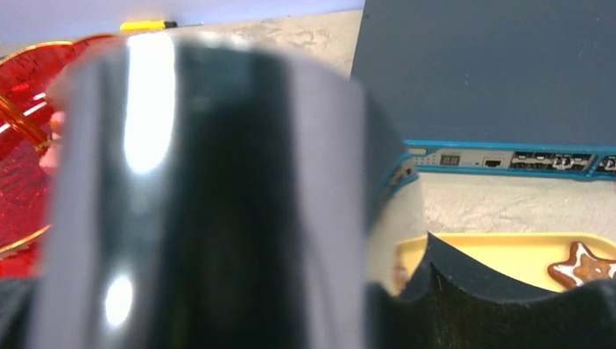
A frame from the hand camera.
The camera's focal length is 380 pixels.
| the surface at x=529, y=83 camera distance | 0.33 meters |
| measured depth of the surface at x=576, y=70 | 0.33 meters |
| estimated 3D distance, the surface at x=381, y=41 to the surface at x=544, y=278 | 0.27 meters |
